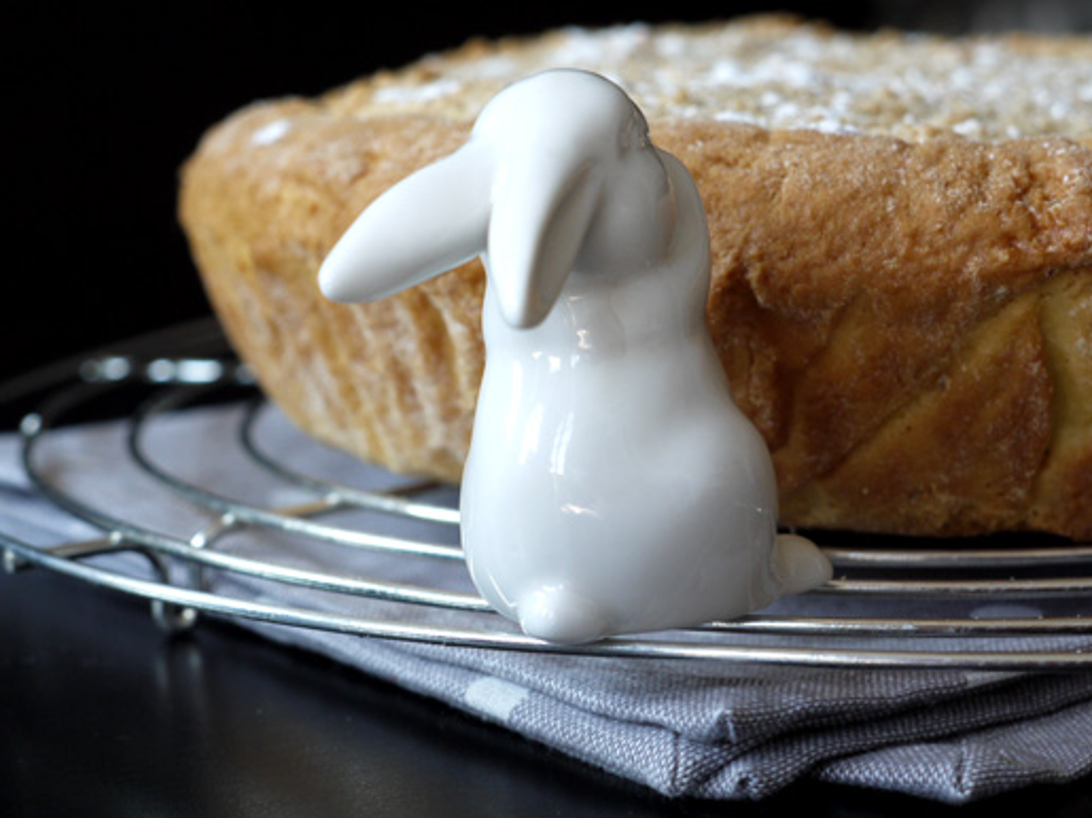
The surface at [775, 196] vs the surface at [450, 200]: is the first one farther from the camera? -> yes
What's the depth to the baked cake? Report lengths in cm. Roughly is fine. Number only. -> 35
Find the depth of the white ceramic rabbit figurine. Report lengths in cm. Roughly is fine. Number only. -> 31
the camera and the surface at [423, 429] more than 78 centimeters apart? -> no
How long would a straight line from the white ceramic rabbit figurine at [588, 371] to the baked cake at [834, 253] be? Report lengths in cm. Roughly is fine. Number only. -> 6
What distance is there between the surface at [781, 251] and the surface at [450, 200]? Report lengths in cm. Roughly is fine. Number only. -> 7
